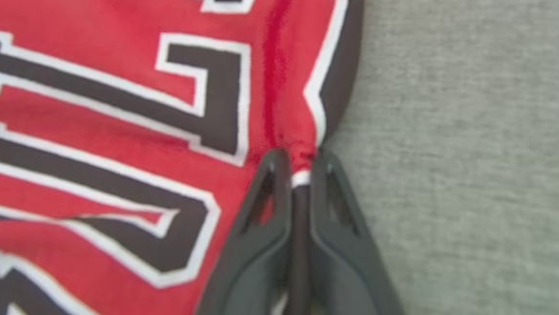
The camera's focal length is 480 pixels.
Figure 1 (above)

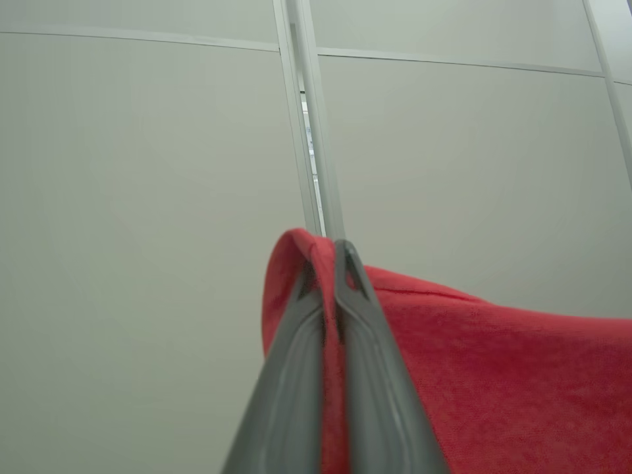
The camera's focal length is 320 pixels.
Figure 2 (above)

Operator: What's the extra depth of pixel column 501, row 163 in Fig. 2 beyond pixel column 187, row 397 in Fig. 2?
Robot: 8.4 inches
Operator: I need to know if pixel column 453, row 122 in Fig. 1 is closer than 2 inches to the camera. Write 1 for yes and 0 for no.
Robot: 0
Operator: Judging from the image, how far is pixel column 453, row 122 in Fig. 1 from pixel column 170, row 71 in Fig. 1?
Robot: 2.3 inches
